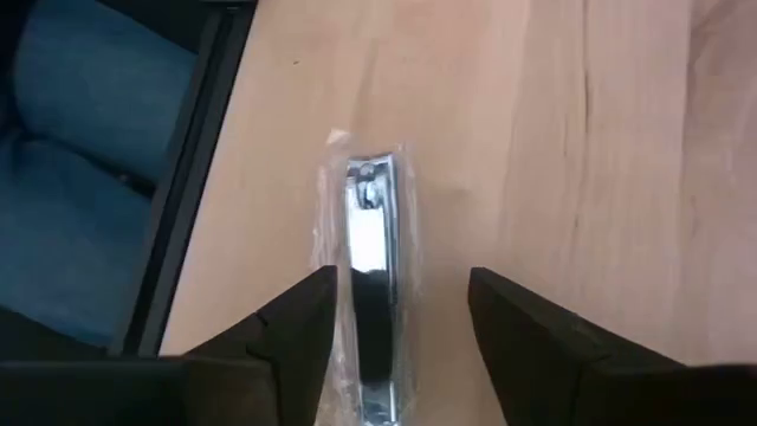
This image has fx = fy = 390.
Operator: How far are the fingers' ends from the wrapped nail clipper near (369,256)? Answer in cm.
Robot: 1.4 centimeters
